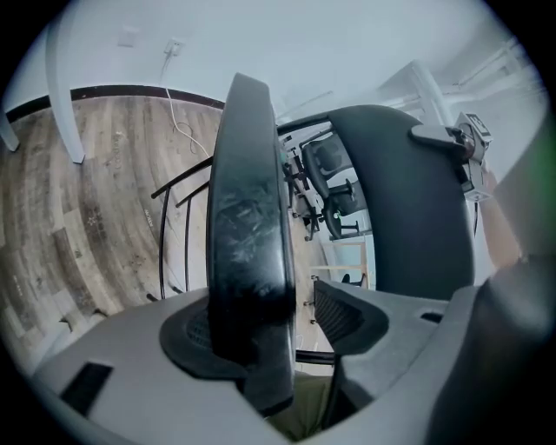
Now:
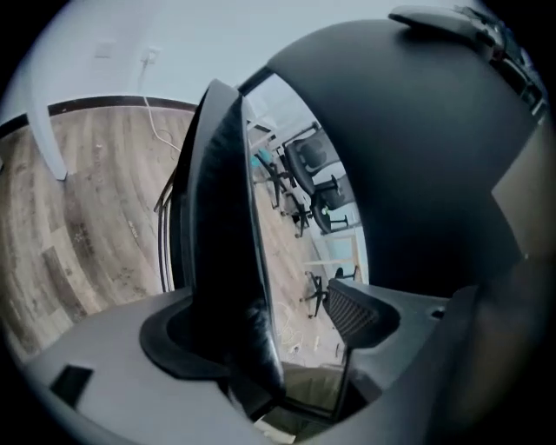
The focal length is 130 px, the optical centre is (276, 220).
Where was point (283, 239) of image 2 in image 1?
[293, 241]
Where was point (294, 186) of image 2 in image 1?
[307, 188]
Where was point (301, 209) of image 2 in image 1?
[312, 211]
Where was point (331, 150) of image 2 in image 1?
[345, 155]
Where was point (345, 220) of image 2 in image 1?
[356, 226]
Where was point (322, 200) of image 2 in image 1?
[335, 204]
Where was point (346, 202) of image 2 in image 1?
[358, 209]
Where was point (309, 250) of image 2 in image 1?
[317, 254]
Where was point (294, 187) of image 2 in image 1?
[306, 189]
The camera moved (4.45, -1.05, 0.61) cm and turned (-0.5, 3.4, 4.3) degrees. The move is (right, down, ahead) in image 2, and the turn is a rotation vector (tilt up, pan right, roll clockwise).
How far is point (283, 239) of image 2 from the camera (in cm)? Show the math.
Same point in image 1: (293, 241)
Lens distortion: small
Corrected for the turn = (293, 241) rotated by (0.5, -3.4, -4.3) degrees = (287, 239)
Shift in x = 287 - 283 = 4 px, too small to triangulate
Estimated depth ≈ 153.4 cm
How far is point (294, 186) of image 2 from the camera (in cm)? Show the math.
Same point in image 1: (307, 188)
Lens distortion: small
Corrected for the turn = (307, 188) rotated by (0.5, -3.4, -4.3) degrees = (297, 185)
Shift in x = 297 - 294 = 3 px, too small to triangulate
Estimated depth ≈ 204.2 cm
